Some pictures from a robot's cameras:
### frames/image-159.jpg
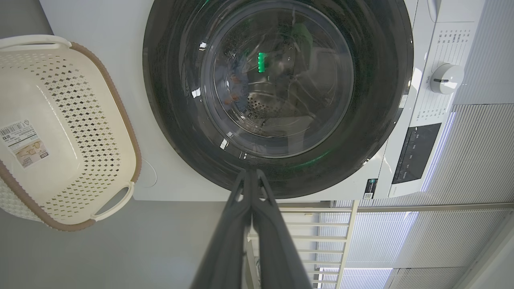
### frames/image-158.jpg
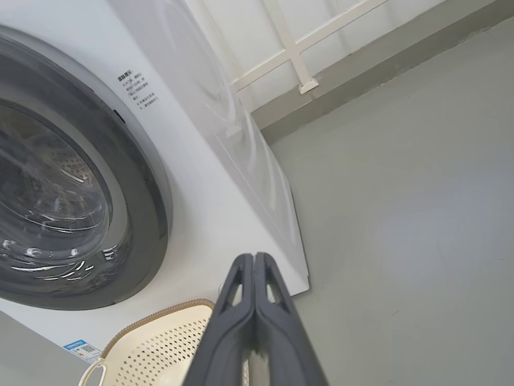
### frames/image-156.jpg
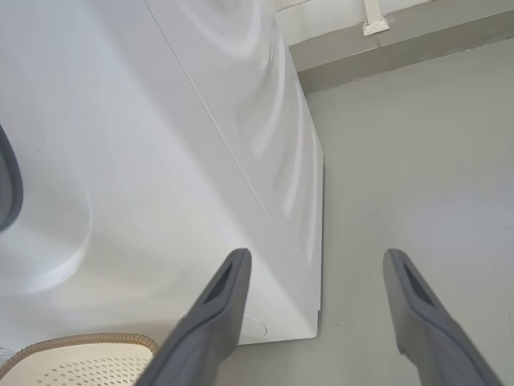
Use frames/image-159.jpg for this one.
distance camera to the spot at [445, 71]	320 mm.
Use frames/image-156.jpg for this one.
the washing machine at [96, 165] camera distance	246 mm.
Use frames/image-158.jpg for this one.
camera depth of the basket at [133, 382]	598 mm.
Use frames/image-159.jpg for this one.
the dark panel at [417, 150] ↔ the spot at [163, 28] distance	531 mm.
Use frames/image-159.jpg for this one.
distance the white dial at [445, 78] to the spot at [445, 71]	12 mm.
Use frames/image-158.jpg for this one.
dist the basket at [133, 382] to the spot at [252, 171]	467 mm.
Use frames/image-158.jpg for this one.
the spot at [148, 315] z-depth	628 mm.
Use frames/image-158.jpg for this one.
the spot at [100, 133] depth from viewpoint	368 mm.
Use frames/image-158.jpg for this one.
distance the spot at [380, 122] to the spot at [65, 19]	827 mm.
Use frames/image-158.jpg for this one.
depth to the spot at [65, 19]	342 mm.
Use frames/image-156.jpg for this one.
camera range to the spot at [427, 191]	532 mm.
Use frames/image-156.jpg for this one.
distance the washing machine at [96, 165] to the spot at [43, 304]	271 mm.
